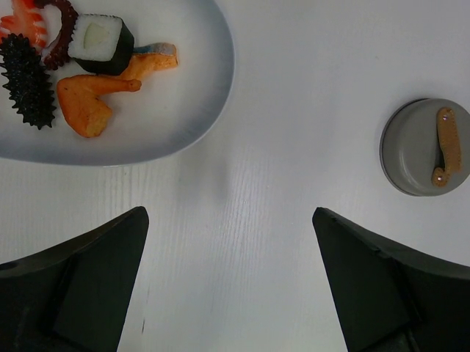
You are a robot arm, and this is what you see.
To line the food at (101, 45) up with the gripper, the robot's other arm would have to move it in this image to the right.
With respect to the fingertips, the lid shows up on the right side of the frame.
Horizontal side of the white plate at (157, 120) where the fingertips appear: right
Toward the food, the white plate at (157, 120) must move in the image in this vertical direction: up.
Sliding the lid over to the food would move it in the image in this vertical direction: up.
